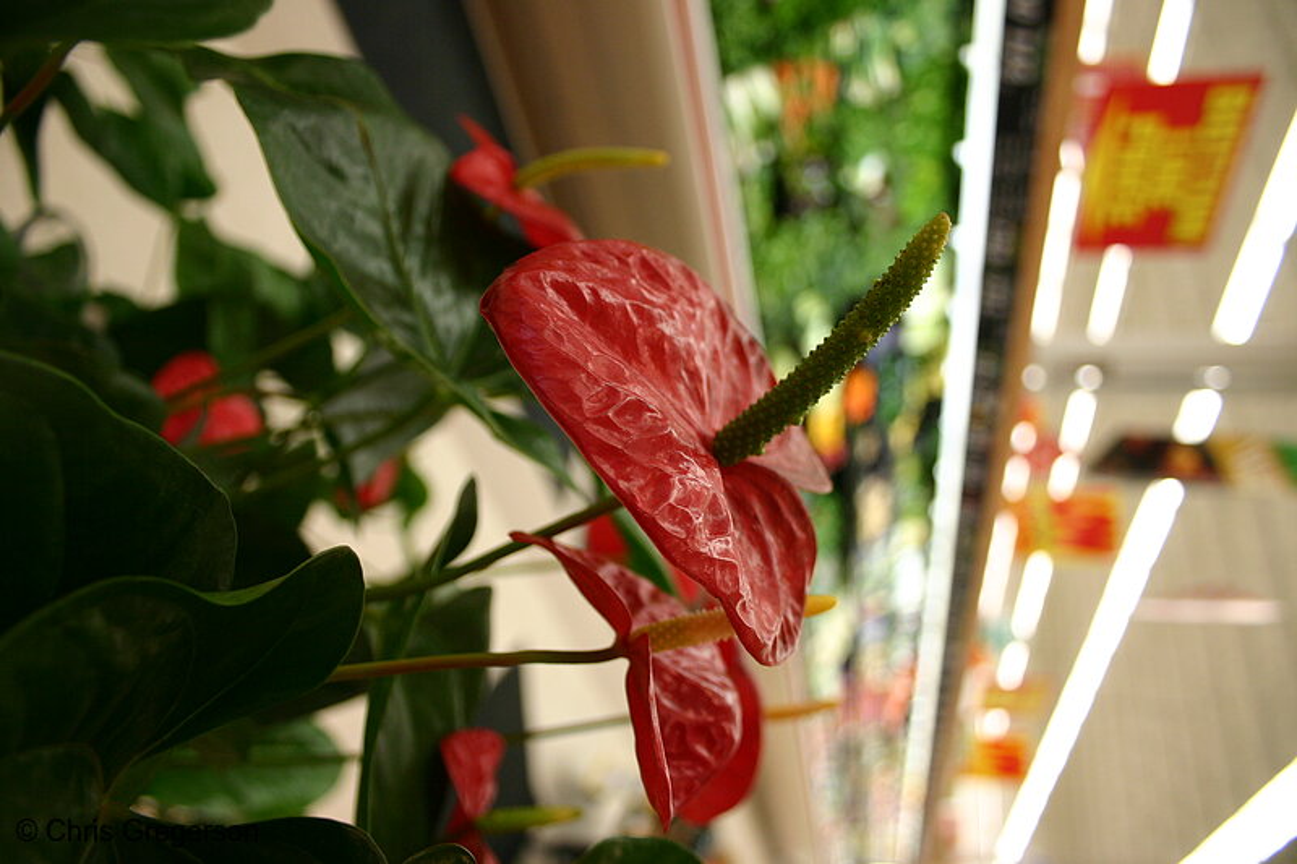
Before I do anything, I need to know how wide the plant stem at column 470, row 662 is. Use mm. Approximately 3 mm.
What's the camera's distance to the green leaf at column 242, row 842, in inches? Approximately 10.6 in.
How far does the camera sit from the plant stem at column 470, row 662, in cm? Approximately 30.9 cm.
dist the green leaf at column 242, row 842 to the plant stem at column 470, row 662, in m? Approximately 0.066 m.
